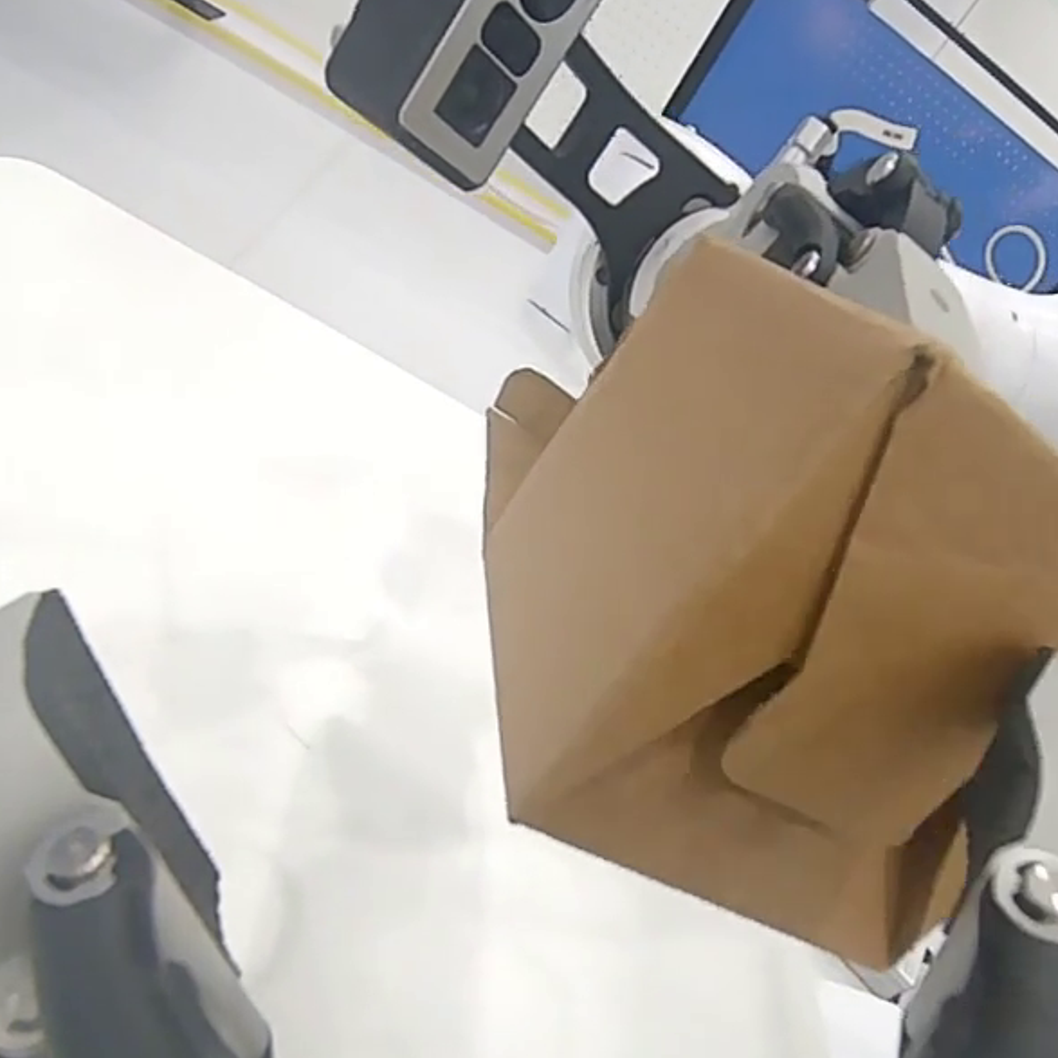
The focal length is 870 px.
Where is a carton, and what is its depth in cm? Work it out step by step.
Location: (813, 588)
Endpoints: (579, 848), (996, 396)
Span in pixels = √((996 - 579)² + (848 - 396)²) = 615 px
Real span ≈ 8.0 cm
Depth = focal length · real span / span in pixels = 870 · 8.0 / 615 = 11.3 cm
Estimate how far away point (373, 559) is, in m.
0.48
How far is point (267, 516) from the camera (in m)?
0.46
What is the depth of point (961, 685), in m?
0.12
